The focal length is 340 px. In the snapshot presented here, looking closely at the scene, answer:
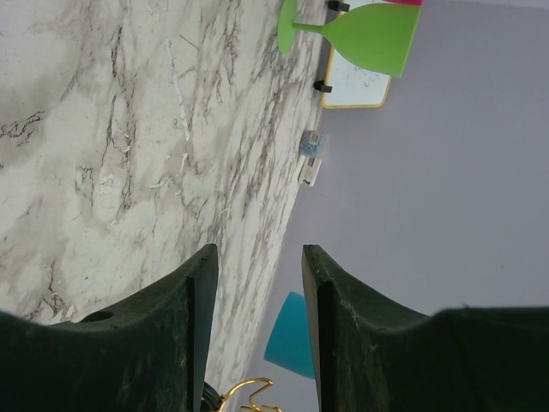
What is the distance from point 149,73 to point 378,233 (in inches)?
26.90

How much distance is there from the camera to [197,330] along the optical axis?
4.04 inches

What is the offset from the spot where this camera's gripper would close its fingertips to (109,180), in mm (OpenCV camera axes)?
(-108, -37, 83)

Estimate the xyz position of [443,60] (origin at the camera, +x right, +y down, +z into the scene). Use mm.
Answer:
(393, -346, 786)

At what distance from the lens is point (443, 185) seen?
30.63 inches

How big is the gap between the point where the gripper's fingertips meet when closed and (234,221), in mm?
337

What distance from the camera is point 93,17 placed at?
0.187 meters

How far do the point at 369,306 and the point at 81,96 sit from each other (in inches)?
7.76

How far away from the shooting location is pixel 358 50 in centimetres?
41.7

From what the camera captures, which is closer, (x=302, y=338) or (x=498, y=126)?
(x=302, y=338)

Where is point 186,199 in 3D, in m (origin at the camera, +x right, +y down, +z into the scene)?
(-0.090, -0.008, 0.339)

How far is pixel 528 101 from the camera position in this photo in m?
0.738

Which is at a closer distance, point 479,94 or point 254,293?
point 254,293

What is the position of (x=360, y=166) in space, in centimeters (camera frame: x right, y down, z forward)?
(20.8, -10.0, 82.9)

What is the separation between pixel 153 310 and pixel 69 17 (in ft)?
0.574

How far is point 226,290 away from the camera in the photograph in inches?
20.88

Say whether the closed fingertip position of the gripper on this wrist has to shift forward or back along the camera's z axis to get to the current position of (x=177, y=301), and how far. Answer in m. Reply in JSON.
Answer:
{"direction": "back", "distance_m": 0.063}

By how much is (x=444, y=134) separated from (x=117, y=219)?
758mm

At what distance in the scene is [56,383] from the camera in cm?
4.2

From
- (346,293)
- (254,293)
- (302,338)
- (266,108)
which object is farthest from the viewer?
(254,293)

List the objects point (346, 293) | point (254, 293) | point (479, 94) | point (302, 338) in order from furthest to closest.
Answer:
point (479, 94) > point (254, 293) > point (302, 338) > point (346, 293)

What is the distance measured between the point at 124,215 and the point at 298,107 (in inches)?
17.72

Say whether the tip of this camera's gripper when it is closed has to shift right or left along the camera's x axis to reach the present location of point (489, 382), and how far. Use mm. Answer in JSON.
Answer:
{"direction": "right", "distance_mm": 26}

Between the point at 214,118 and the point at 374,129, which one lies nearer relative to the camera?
the point at 214,118

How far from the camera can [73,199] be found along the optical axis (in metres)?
0.208

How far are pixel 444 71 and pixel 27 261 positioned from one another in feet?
2.871

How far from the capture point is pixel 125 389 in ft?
0.194
